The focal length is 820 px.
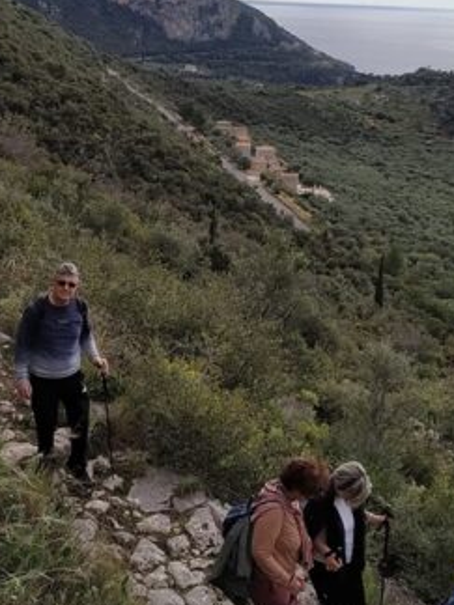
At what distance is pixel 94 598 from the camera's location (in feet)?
15.1

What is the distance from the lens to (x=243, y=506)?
504cm

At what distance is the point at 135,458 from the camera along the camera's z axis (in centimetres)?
708

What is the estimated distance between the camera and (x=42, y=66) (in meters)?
36.4

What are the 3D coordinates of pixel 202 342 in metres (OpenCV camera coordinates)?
(-0.31, 0.50, 10.16)

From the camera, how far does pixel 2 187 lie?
52.3 feet

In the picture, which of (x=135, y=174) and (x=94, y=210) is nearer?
(x=94, y=210)

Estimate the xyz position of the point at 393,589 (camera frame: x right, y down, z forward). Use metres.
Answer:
(1.53, 2.66, 7.76)

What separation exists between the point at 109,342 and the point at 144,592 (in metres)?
3.94

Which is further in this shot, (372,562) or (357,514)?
(372,562)

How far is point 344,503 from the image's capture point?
511 cm

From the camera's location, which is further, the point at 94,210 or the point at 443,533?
the point at 94,210

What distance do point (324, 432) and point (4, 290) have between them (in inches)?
177

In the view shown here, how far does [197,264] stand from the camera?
765 inches

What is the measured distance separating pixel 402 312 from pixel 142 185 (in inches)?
457

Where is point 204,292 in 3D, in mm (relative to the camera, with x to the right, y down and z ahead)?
(-354, -154, 12439)

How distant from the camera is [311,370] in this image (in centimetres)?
1577

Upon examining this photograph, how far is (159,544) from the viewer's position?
622 cm

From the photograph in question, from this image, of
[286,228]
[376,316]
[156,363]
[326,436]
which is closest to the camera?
[156,363]

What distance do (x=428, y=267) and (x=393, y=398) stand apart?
3122cm

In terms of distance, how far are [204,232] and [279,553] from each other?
72.2 ft

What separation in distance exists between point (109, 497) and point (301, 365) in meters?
9.54

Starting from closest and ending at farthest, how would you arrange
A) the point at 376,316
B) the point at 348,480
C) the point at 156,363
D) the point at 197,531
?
the point at 348,480, the point at 197,531, the point at 156,363, the point at 376,316
